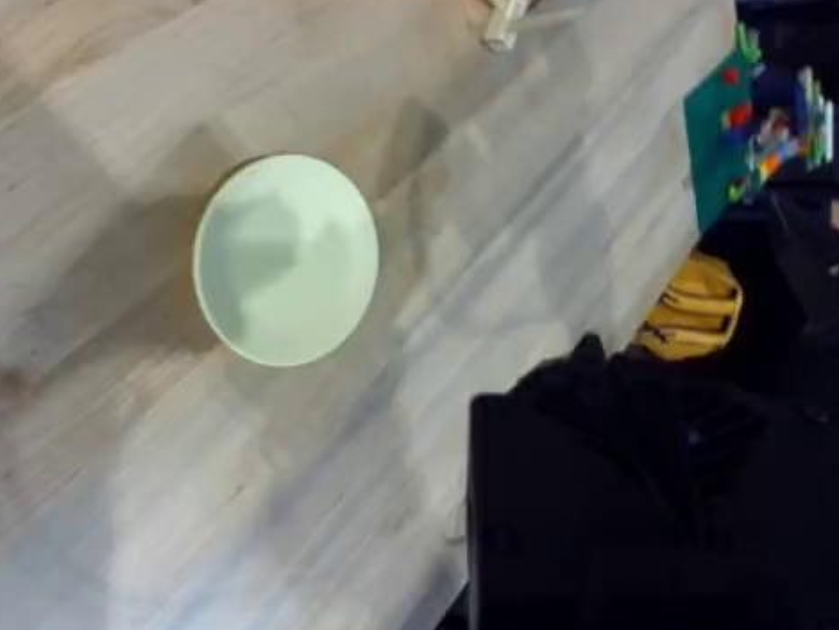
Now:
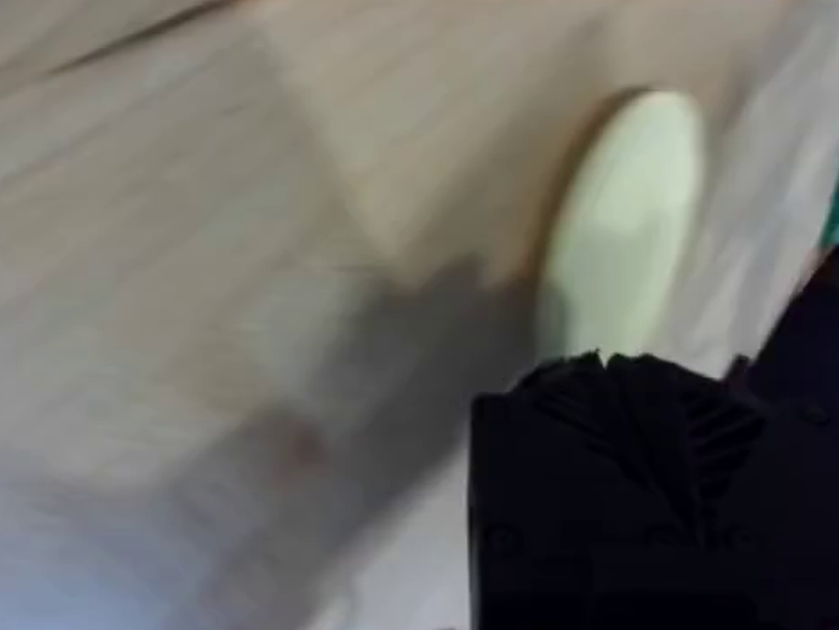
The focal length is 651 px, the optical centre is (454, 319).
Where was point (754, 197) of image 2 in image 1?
[514, 201]
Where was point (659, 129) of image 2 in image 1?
[292, 176]
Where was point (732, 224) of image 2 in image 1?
[486, 224]
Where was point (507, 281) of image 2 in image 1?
[170, 285]
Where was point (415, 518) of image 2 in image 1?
[137, 434]
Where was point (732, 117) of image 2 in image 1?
[425, 149]
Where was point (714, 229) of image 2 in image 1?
[457, 231]
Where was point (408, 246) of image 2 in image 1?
[59, 270]
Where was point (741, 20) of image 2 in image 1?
[393, 86]
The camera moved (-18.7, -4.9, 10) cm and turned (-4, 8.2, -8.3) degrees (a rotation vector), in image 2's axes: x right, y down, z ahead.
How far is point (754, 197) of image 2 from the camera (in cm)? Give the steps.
Match in image 1: (514, 201)
Lens distortion: small
Corrected for the turn = (514, 201) rotated by (4, -8.2, 8.3) degrees = (441, 157)
Disparity in x = 441 - 754 = -313 px
Pixels from centre = 441 - 454 = -13 px
Depth = (focal length * move right - pixels from centre * move ahead) / disparity = (651 * (-18.7) - (-13) * 10) / (-313) = (-12173.7 - (-130)) / (-313) = -12043.7 / (-313) = 38.5 cm
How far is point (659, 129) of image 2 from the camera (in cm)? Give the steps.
Match in image 1: (292, 176)
Lens distortion: small
Corrected for the turn = (292, 176) rotated by (4, -8.2, 8.3) degrees = (212, 89)
Disparity in x = 212 - 659 = -447 px
Pixels from centre = 212 - 454 = -242 px
Depth = (focal length * move right - pixels from centre * move ahead) / disparity = (651 * (-18.7) - (-242) * 10) / (-447) = (-12173.7 - (-2420)) / (-447) = -9753.7 / (-447) = 21.8 cm
